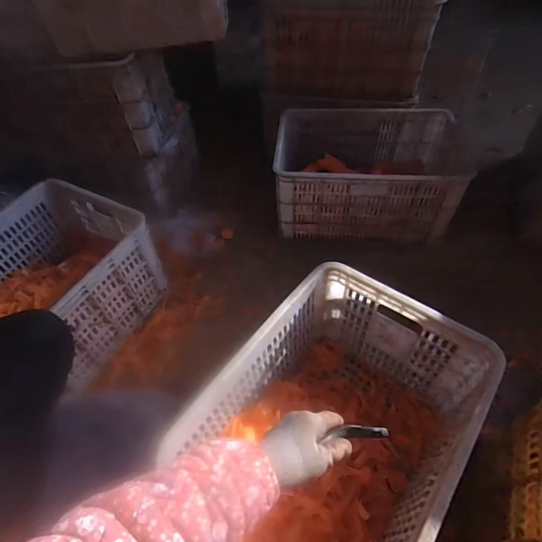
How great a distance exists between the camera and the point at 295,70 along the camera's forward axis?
43.53 inches

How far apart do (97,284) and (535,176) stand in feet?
4.400

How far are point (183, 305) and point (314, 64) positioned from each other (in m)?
0.819

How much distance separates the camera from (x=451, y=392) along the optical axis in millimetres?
749

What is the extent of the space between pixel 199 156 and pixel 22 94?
66.0 cm

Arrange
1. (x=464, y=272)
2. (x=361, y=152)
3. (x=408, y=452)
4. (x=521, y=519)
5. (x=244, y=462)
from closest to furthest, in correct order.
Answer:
(x=244, y=462)
(x=521, y=519)
(x=408, y=452)
(x=464, y=272)
(x=361, y=152)

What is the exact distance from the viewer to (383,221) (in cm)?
107.5

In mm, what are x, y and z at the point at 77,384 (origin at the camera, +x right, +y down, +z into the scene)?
(-459, 269, 863)

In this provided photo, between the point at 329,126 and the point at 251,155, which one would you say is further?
the point at 251,155

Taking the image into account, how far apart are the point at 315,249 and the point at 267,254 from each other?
0.154m

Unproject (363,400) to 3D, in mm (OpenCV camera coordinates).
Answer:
(206, 288, 811)

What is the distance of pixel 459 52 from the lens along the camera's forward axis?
3.681ft

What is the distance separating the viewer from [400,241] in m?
1.120

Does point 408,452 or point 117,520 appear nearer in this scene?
point 117,520

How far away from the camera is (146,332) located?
976mm

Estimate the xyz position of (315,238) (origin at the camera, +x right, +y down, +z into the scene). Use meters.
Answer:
(0.138, -0.101, 1.128)

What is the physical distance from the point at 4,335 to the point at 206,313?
18.75 inches

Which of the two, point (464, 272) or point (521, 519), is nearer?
point (521, 519)

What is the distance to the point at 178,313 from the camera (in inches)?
39.91

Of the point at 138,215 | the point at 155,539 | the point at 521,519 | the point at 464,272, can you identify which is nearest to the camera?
the point at 155,539

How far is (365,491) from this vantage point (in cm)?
71.6

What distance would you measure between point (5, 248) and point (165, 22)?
0.652 metres

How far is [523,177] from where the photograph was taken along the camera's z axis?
1.228 meters
